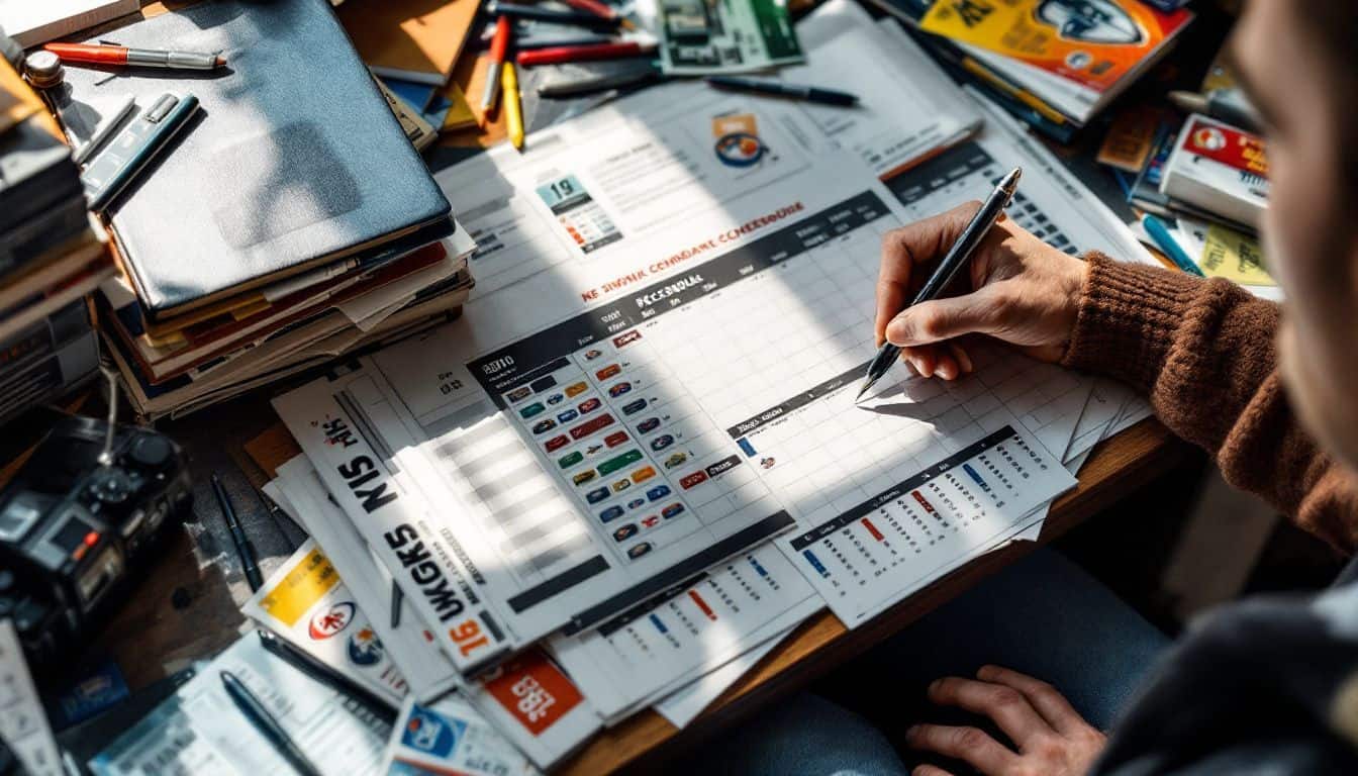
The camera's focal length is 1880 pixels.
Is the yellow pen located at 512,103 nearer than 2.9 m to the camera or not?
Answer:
yes
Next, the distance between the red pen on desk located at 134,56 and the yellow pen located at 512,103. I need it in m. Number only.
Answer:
0.29
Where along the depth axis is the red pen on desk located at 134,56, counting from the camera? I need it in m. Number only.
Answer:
1.29
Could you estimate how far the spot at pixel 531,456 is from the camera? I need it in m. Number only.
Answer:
1.28
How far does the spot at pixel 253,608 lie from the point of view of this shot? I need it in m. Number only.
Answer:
1.20
